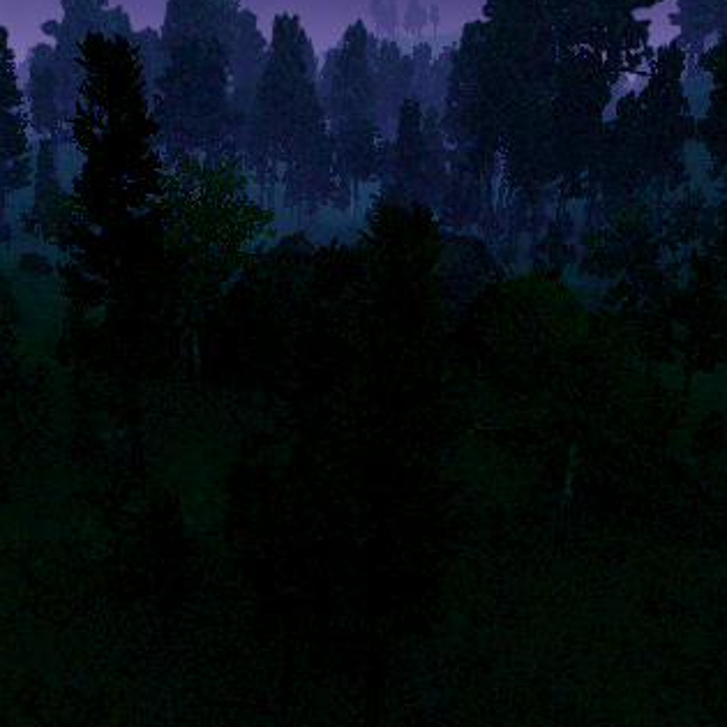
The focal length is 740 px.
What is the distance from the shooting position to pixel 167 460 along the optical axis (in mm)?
45569

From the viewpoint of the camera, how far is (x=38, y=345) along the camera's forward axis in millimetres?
62047

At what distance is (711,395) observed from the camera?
6217cm

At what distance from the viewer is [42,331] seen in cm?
6580

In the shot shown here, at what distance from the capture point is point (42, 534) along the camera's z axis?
120 feet

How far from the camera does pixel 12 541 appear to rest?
114 feet
